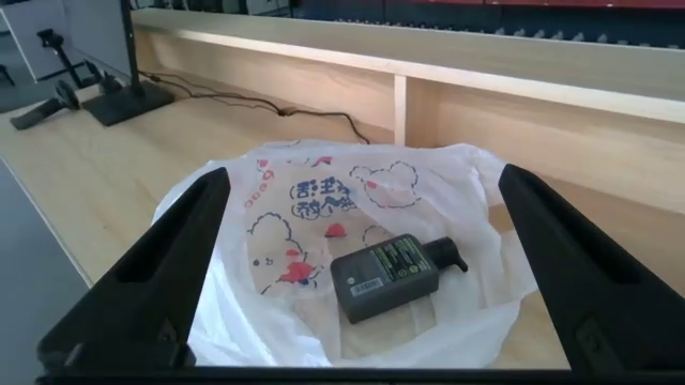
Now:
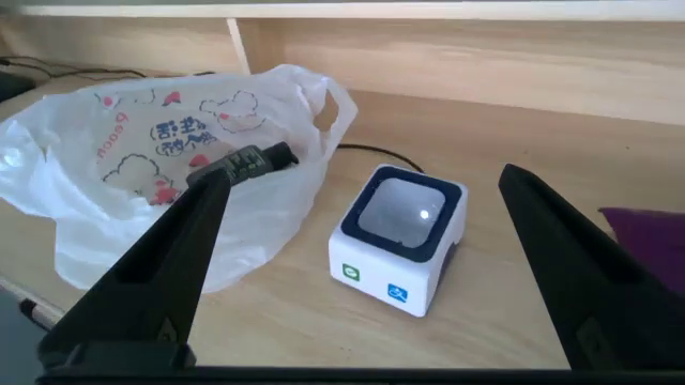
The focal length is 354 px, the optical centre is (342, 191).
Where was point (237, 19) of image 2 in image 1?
[407, 78]
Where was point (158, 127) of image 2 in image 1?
[299, 186]
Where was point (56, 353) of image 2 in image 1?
on the gripper
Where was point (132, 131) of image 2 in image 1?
[275, 189]
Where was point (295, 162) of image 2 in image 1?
[463, 268]
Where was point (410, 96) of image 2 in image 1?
[599, 193]
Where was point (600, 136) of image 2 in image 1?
out of view
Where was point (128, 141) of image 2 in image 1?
[269, 200]
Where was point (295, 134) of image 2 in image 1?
[461, 227]
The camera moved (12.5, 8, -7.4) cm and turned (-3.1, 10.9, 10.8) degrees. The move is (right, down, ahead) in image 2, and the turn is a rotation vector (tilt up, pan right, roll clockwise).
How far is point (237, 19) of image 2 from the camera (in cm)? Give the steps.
In image 1: (407, 78)
Lens distortion: small
With the camera's turn undone = (407, 78) rotated by (3.1, -10.9, -10.8) degrees = (316, 54)
Disparity in x = 316 - 237 = 79 px
Pixels from centre = 316 - 342 = -26 px
Depth = (focal length · move right - pixels from centre · move ahead) / disparity = (354 · 12.5 - (-26) · (-7.4)) / 79 = (4425 - 192.4) / 79 = 4232.6 / 79 = 53.6 cm
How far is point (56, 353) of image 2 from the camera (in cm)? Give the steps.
In image 1: it moves with the camera, so can't triangulate
Estimated depth ≈ 6.0 cm
